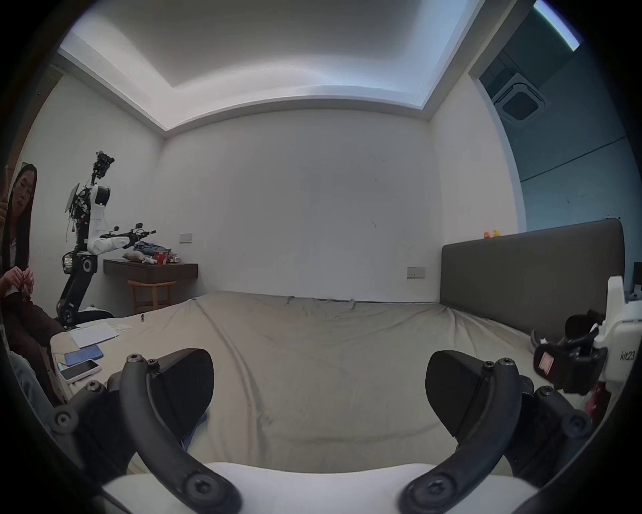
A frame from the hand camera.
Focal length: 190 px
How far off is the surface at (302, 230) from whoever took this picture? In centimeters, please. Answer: 155.9 cm or so.
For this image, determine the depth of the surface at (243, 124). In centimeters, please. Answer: It's about 160.6 cm away.
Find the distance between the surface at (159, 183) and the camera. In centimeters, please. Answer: 163.1 cm from the camera.
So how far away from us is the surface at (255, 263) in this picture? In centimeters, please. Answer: It's roughly 157.2 cm from the lens.
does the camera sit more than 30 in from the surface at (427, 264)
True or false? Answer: true
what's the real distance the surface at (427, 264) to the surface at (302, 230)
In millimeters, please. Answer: Approximately 1120 mm.
